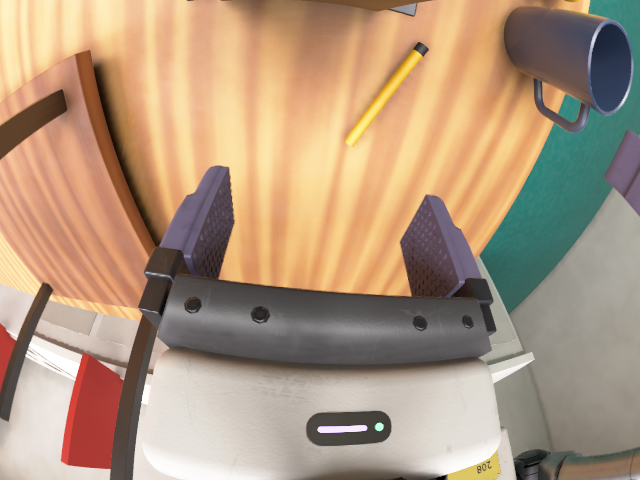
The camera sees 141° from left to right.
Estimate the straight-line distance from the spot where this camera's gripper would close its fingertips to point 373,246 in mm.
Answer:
265

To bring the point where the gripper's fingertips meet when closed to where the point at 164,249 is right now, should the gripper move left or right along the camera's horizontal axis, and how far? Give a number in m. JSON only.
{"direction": "left", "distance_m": 0.053}

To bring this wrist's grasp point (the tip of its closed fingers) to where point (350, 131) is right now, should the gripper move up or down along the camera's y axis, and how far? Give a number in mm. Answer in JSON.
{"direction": "up", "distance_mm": 97}

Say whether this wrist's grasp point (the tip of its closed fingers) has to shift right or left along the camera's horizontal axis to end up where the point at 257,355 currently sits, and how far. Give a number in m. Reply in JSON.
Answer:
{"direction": "left", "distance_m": 0.017}

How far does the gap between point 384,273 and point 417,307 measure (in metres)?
0.373

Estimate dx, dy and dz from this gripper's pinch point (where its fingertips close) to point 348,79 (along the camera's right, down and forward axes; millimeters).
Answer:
(24, -137, 86)

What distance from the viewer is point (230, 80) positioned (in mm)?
208

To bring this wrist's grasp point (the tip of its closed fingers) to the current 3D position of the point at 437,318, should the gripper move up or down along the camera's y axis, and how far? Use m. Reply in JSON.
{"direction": "down", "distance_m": 0.039}

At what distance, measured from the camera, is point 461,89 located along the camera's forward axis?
8.59 inches

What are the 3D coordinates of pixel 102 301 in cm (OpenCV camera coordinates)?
(-43.8, 12.4, 38.6)

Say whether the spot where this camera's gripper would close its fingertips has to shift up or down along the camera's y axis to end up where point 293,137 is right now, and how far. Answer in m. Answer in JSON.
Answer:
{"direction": "up", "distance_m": 0.091}

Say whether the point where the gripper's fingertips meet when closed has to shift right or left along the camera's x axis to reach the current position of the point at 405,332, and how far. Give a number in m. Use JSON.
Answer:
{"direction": "right", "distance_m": 0.020}

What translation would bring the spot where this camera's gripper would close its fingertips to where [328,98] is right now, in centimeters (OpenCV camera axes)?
(0.5, -12.2, 10.0)

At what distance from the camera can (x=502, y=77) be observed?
7.93 inches

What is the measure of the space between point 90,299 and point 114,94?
42.5cm

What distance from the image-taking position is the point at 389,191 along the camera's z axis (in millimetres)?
313

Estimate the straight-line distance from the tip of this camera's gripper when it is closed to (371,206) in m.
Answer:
0.210

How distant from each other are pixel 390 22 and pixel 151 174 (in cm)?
31.3

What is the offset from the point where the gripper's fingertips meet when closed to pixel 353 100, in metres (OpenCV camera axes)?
(0.030, -0.122, 0.102)

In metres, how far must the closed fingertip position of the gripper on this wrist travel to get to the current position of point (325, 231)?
0.226
